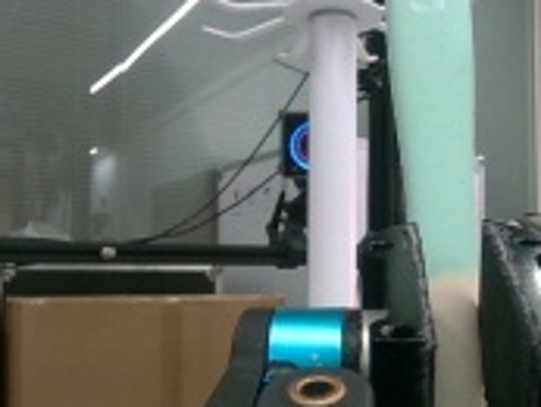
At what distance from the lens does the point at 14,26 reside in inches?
115.56

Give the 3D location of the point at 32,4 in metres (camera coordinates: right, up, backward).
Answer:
(-0.928, 0.787, -2.974)

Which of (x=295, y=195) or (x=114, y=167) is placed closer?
(x=295, y=195)

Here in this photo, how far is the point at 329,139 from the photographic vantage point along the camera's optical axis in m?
0.262

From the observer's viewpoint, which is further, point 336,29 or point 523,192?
point 523,192

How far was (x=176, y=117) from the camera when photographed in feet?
10.355

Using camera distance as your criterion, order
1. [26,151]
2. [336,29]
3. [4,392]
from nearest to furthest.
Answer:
[336,29] → [4,392] → [26,151]

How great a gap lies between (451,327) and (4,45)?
306.3 centimetres

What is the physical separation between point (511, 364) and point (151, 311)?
1.944 metres

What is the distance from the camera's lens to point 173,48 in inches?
125.66

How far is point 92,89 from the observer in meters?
3.027

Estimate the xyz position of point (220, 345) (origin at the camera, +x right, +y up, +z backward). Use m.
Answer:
(-0.143, -0.424, -2.044)

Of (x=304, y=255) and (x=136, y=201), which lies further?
(x=136, y=201)

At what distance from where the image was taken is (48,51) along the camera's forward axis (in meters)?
2.978

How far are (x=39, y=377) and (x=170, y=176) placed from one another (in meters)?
1.427

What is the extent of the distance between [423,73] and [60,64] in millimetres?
3029

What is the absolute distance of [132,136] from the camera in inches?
121.03

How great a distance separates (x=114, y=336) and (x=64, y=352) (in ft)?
0.432

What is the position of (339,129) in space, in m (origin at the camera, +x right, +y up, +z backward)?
(0.027, 0.028, -0.263)

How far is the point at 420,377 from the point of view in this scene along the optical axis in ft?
0.245

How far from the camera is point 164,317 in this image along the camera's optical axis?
198.0cm

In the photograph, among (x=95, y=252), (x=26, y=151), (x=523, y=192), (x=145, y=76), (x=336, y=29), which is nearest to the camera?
(x=336, y=29)

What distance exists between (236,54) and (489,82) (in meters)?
1.402
